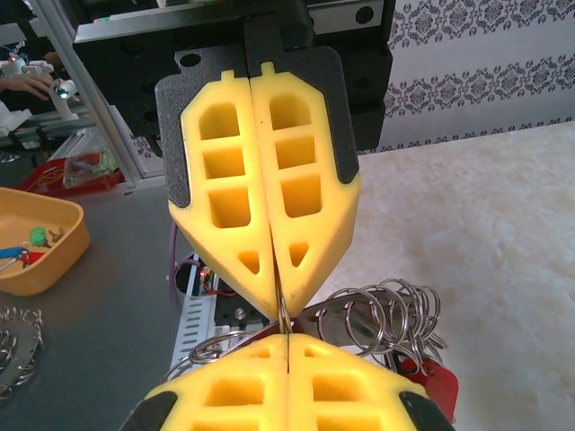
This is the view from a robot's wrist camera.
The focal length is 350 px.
**Question:** What is the depth value of the orange tray at pixel (x=36, y=237)?
**Answer:** around 61.7 centimetres

**Question:** For the spot at pixel (x=267, y=321) and the spot at pixel (x=290, y=144), whose distance to the camera is larger?
**Answer:** the spot at pixel (x=267, y=321)

**Question:** Is the gap between the camera and the spot at pixel (x=248, y=221) smaller than 7 centimetres? (Y/N)
**Answer:** N

**Question:** Determine whether the spot at pixel (x=219, y=240) is positioned at a distance of less than 20 centimetres from the camera. (Y/N)
**Answer:** Y

**Question:** What distance is the spot at pixel (x=359, y=369) from the camera at?
**Answer:** around 7.1 centimetres

**Question:** Is it the spot at pixel (x=28, y=405) or the spot at pixel (x=60, y=139) that's farther from the camera?
**Answer:** the spot at pixel (x=60, y=139)

